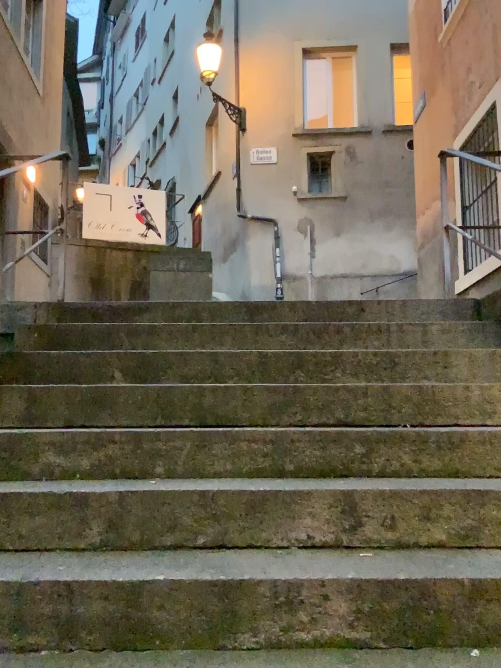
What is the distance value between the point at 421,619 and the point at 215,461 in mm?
838

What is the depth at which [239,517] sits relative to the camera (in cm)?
182

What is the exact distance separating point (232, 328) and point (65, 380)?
0.96 metres

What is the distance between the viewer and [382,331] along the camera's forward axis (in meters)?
3.19

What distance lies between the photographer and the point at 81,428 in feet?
7.65

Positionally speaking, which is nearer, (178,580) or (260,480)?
(178,580)

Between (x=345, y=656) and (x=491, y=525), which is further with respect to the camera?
(x=491, y=525)

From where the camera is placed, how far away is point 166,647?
1.44m

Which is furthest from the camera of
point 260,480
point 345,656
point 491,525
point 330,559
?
point 260,480

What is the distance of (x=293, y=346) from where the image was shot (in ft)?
10.1

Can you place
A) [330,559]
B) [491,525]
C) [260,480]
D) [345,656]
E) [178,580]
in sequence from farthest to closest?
[260,480] > [491,525] > [330,559] > [178,580] > [345,656]

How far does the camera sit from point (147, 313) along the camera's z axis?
358 centimetres

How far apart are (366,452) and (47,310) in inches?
86.7

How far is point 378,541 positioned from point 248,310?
2036 millimetres

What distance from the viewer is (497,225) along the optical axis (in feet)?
12.1

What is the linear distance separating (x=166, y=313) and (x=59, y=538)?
1932 millimetres

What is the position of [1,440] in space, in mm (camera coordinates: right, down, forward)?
(-853, 367, 2201)

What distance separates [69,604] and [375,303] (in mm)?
2348

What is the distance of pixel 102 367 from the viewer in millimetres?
2846

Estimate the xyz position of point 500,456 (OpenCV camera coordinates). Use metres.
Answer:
(0.81, 0.40, 2.10)

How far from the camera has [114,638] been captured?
1459 mm

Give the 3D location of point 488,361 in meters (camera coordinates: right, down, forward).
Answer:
(1.08, 0.13, 2.93)

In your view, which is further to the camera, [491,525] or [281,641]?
[491,525]
